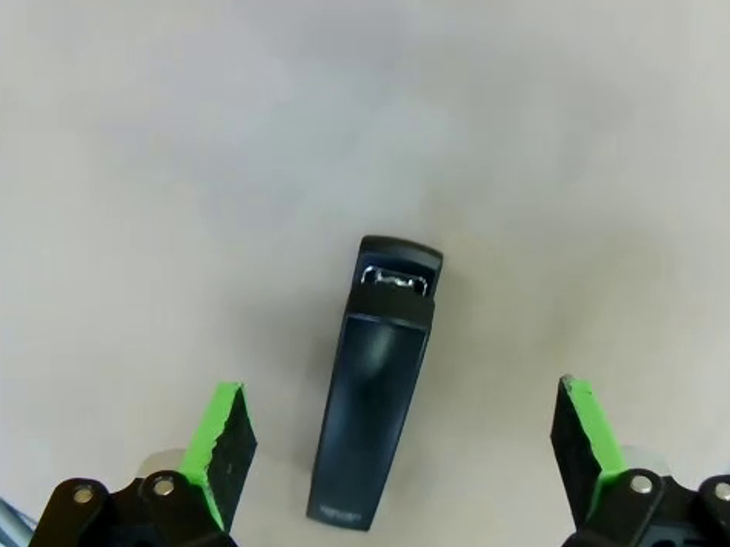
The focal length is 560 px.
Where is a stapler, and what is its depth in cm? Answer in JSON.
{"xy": [377, 384], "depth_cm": 17.4}
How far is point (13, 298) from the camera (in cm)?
23.7
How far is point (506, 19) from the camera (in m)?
0.200
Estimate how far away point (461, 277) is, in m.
0.221
